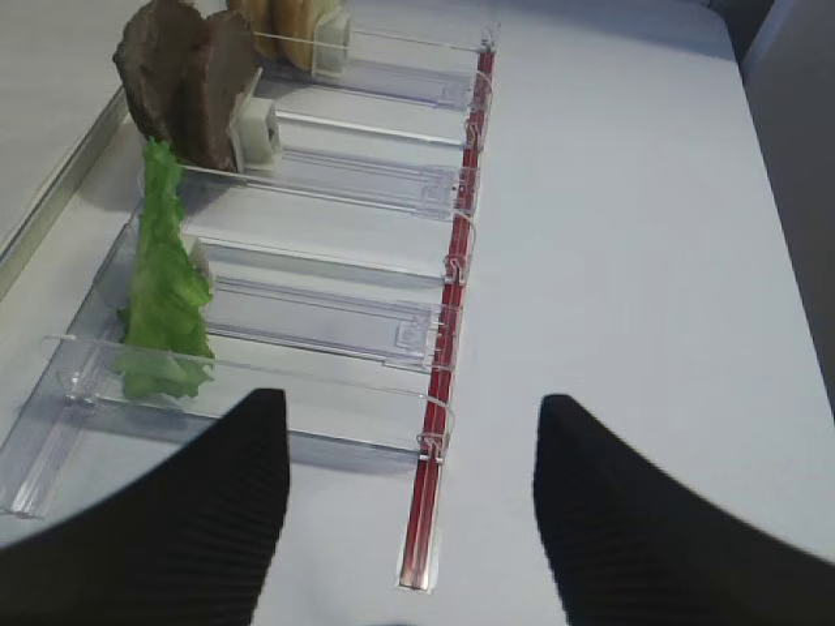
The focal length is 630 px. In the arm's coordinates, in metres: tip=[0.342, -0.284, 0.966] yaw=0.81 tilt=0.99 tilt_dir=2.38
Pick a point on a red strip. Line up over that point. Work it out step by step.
Red strip: pixel (450, 326)
Spot straight below the gripper: (413, 597)
Gap right in the image ≈ 0.020 m
Gap up in the image ≈ 0.135 m
Image right, in the arm's axes = (cos(yaw), sin(yaw)) = (cos(0.81), sin(0.81)) = (0.689, 0.724)
Image up, in the arm's axes = (-sin(yaw), cos(yaw)) = (-0.724, 0.689)
Move = gap right × image right + gap up × image up = 0.020 × (0.689, 0.724) + 0.135 × (-0.724, 0.689) = (-0.084, 0.107) m
Goal = tip + move = (0.342, -0.284) + (-0.084, 0.107) = (0.258, -0.177) m
Distance to move = √((-0.084)² + 0.107²) = 0.136 m
Lined up already (within 0.02 m)? 0.136 ≥ 0.02, so no
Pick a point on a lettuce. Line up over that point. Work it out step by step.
Lettuce: pixel (162, 286)
Spot straight below the gripper: (413, 597)
Gap right in the image ≈ -0.104 m
Gap up in the image ≈ 0.103 m
Image right, in the arm's axes = (cos(yaw), sin(yaw)) = (cos(0.81), sin(0.81)) = (0.689, 0.724)
Image up, in the arm's axes = (-sin(yaw), cos(yaw)) = (-0.724, 0.689)
Move = gap right × image right + gap up × image up = -0.104 × (0.689, 0.724) + 0.103 × (-0.724, 0.689) = (-0.146, -0.004) m
Goal = tip + move = (0.342, -0.284) + (-0.146, -0.004) = (0.196, -0.288) m
Distance to move = √((-0.146)² + (-0.004)²) = 0.146 m
Lined up already (within 0.02 m)? 0.146 ≥ 0.02, so no
